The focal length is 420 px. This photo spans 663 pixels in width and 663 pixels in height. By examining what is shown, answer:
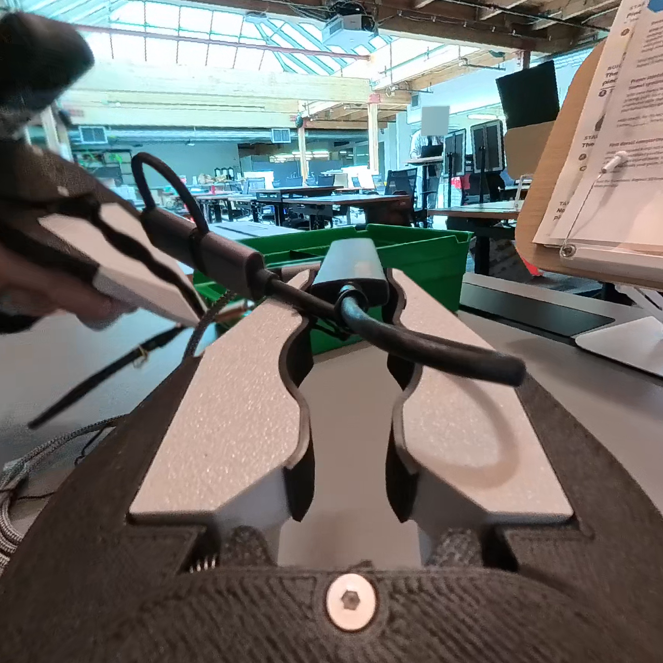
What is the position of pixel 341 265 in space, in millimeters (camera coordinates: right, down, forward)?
(4, -21, 128)

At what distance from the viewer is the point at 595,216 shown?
0.328 metres

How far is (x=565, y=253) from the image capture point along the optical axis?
336 mm

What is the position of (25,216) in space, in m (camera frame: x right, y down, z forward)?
(-0.164, -0.063, 0.232)

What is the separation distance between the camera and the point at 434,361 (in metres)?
0.083

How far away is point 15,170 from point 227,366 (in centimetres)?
24.3

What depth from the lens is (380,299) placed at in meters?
0.117

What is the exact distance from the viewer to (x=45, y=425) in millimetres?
338

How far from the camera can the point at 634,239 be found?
0.298 meters

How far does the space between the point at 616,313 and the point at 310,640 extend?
0.575m

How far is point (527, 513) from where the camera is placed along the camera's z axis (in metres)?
0.063

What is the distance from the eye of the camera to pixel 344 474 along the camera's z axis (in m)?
0.257

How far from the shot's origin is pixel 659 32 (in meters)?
0.327

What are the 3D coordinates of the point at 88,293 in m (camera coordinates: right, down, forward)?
(-0.146, -0.025, 0.261)
